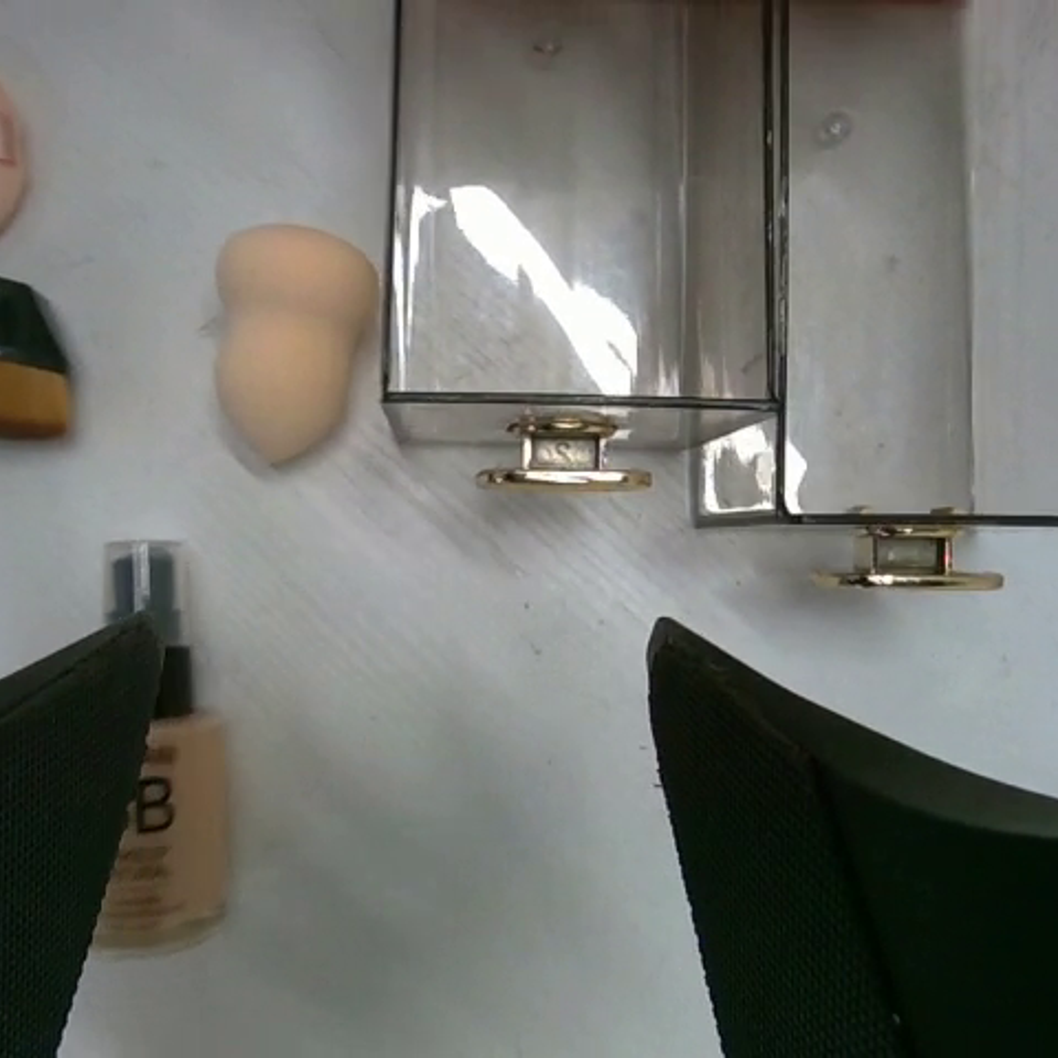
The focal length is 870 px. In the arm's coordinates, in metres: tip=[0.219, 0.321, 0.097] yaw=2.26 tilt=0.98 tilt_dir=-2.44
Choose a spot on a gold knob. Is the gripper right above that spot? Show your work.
Gold knob: at (893, 556)
Going straight down, the gripper lands at: (418, 632)
Error right in the image ≈ 0.108 m
Error up in the image ≈ 0.019 m
Image right, in the arm's axes = (cos(yaw), sin(yaw)) = (cos(2.26), sin(2.26)) = (-0.636, 0.772)
Image up, in the arm's axes = (-sin(yaw), cos(yaw)) = (-0.772, -0.636)
Move = error right · image right + error up · image up = 0.108 · (-0.636, 0.772) + 0.019 · (-0.772, -0.636) = (-0.083, 0.071) m
Goal = tip + move = (0.219, 0.321) + (-0.083, 0.071) = (0.136, 0.392) m
Distance to move = √((-0.083)² + 0.071²) = 0.109 m
Lined up (within 0.02 m)? 0.109 ≥ 0.02, so no
